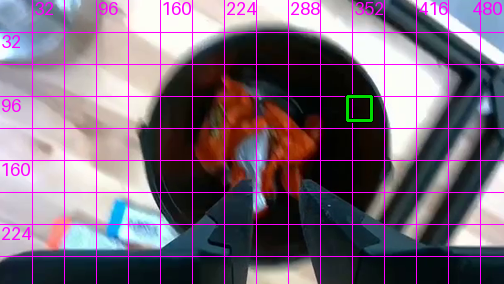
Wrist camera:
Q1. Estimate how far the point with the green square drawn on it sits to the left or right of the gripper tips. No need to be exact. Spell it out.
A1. Right by six centimetres

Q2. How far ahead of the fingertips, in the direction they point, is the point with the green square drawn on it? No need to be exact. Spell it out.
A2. Nine centimetres

